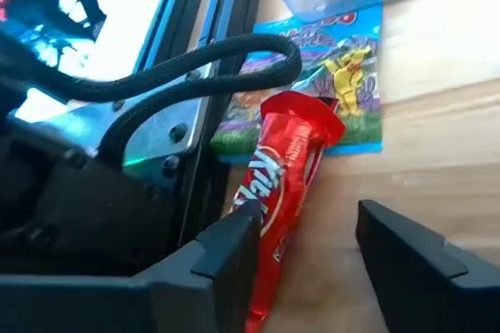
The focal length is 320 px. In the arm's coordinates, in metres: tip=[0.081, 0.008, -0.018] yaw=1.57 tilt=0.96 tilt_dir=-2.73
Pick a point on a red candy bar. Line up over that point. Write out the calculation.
Red candy bar: at (283, 192)
Where the gripper would land: (315, 215)
Error right in the picture ≈ -0.004 m
Error up in the picture ≈ 0.004 m
Picture right, in the arm's axes = (cos(yaw), sin(yaw)) = (cos(1.57), sin(1.57)) = (0.001, 1.000)
Picture up, in the arm's axes = (-sin(yaw), cos(yaw)) = (-1.000, 0.001)
Move = error right · picture right + error up · picture up = -0.004 · (0.001, 1.000) + 0.004 · (-1.000, 0.001) = (-0.004, -0.004) m
Goal = tip + move = (0.081, 0.008) + (-0.004, -0.004) = (0.077, 0.004) m
Distance to move = √((-0.004)² + (-0.004)²) = 0.006 m
Lined up before the move (within 0.02 m)? 0.006 < 0.02, so yes
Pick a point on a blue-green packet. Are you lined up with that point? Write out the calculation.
Blue-green packet: at (348, 64)
Where the gripper would land: (315, 215)
Error right in the picture ≈ 0.019 m
Error up in the picture ≈ 0.060 m
Picture right, in the arm's axes = (cos(yaw), sin(yaw)) = (cos(1.57), sin(1.57)) = (0.001, 1.000)
Picture up, in the arm's axes = (-sin(yaw), cos(yaw)) = (-1.000, 0.001)
Move = error right · picture right + error up · picture up = 0.019 · (0.001, 1.000) + 0.060 · (-1.000, 0.001) = (-0.060, 0.019) m
Goal = tip + move = (0.081, 0.008) + (-0.060, 0.019) = (0.021, 0.027) m
Distance to move = √((-0.060)² + 0.019²) = 0.063 m
Lined up (within 0.02 m)? 0.063 ≥ 0.02, so no
